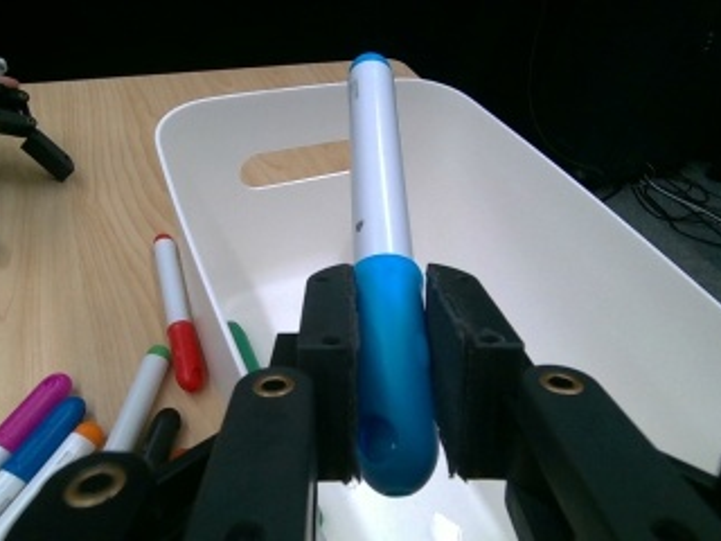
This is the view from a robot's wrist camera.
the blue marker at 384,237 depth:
0.126 m
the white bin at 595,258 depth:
0.241 m
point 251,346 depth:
0.315 m
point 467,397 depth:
0.077 m
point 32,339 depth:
0.301 m
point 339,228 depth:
0.351 m
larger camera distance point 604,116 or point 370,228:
Point 604,116
